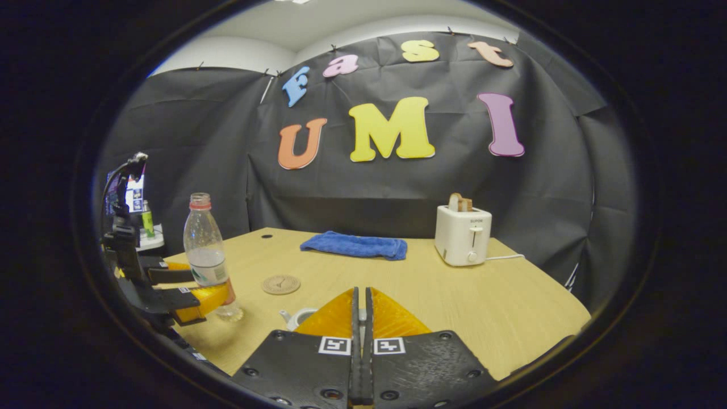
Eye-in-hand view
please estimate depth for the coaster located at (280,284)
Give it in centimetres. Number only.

34.7

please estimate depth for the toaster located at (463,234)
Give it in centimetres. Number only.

40.4

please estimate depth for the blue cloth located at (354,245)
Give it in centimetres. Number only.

59.9

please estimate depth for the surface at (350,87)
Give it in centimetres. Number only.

75.9

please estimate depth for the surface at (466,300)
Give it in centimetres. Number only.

27.1

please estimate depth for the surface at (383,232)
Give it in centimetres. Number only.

74.0

